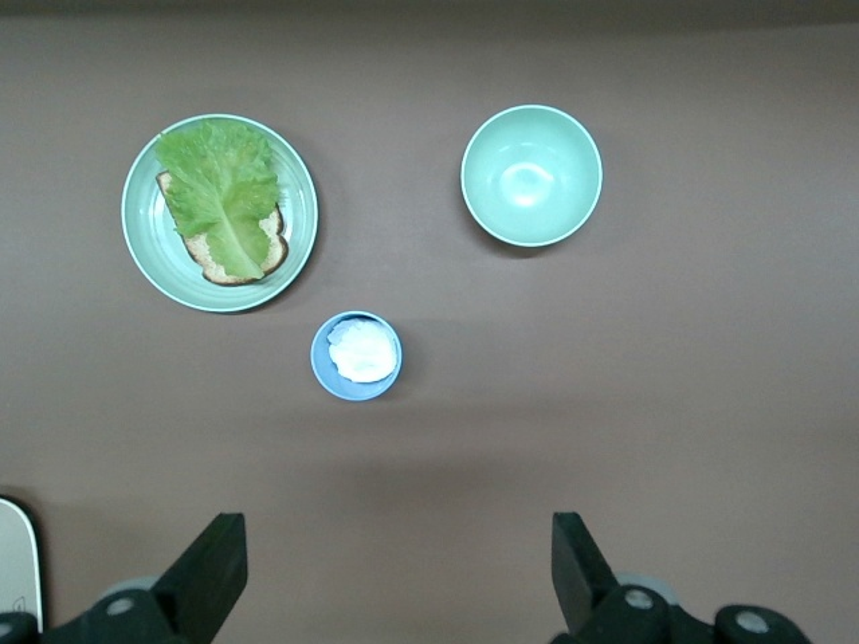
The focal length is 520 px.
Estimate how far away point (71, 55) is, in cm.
54.2
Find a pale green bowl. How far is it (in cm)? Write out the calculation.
Location: (532, 164)
Edge pixels: (531, 105), (531, 246)
Size in the image = 246 - 105 = 141 px
Physical size ≈ 13.5 cm
Distance = focal length × physical size / size in the image = 520 × 13.5 / 141 = 49.8 cm
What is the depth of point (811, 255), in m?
0.551
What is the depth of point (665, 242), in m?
0.550
